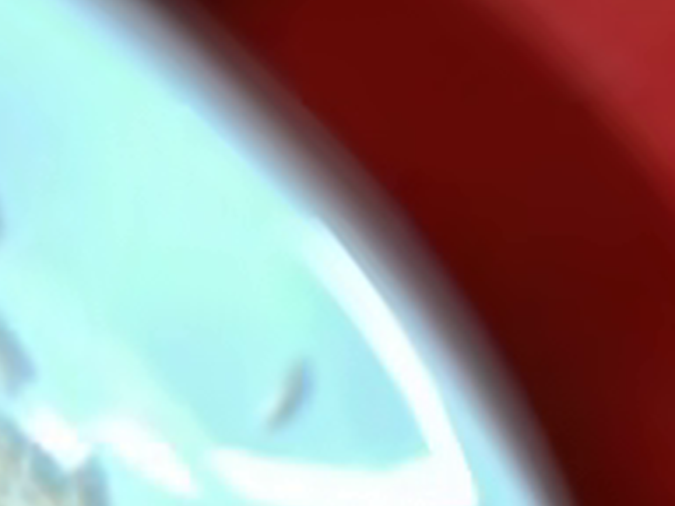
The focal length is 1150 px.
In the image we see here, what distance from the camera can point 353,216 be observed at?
0.296ft

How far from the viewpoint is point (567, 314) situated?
86 mm

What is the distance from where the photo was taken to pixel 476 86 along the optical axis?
0.269 ft

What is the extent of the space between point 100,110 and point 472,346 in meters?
0.034

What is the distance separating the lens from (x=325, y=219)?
0.091 m

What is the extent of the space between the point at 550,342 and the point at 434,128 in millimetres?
19

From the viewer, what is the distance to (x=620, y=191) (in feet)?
0.262

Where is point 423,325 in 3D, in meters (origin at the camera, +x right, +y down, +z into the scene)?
(0.007, 0.006, 0.091)

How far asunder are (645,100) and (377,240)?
0.079ft

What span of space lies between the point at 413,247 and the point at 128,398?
0.031m

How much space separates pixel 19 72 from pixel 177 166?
14 millimetres

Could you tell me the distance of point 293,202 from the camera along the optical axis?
9.2 cm

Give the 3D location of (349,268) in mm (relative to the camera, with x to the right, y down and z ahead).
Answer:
(1, 1, 92)

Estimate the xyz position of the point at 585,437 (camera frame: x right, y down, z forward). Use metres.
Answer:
(0.020, 0.015, 0.089)

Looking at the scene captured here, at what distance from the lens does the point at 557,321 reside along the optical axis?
86 millimetres

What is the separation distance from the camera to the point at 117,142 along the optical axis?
96 millimetres

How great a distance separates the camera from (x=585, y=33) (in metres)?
0.077
